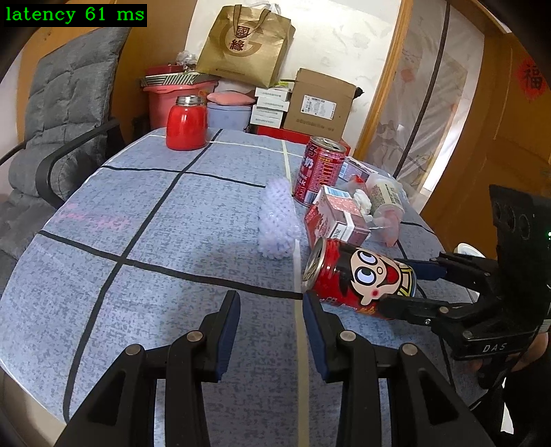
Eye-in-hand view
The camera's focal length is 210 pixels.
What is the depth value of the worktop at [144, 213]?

About 19.7 centimetres.

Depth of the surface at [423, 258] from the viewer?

About 24.9 centimetres.

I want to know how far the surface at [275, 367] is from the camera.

About 11.9 centimetres.

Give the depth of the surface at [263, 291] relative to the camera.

About 16.2 centimetres.

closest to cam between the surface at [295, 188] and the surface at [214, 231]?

The surface at [214, 231].

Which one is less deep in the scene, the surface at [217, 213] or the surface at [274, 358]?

The surface at [274, 358].

